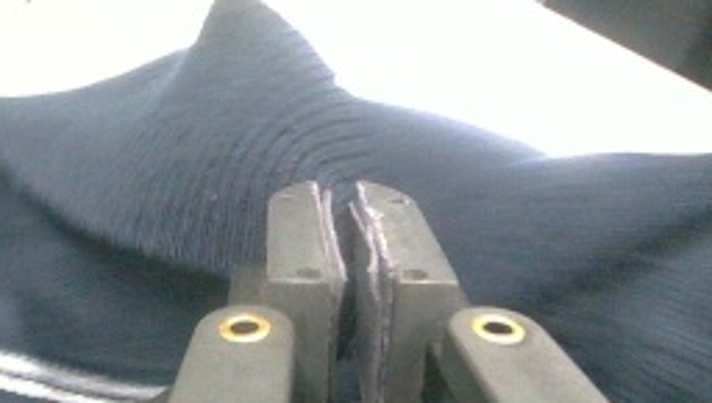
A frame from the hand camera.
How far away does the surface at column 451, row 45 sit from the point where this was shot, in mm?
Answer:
About 416 millimetres.
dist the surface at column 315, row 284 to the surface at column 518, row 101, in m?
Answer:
About 0.32 metres.
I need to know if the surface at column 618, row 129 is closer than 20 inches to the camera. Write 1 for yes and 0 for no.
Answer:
1
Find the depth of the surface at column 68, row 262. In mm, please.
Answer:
About 178 millimetres.
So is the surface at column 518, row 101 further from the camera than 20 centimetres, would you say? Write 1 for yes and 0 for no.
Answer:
1
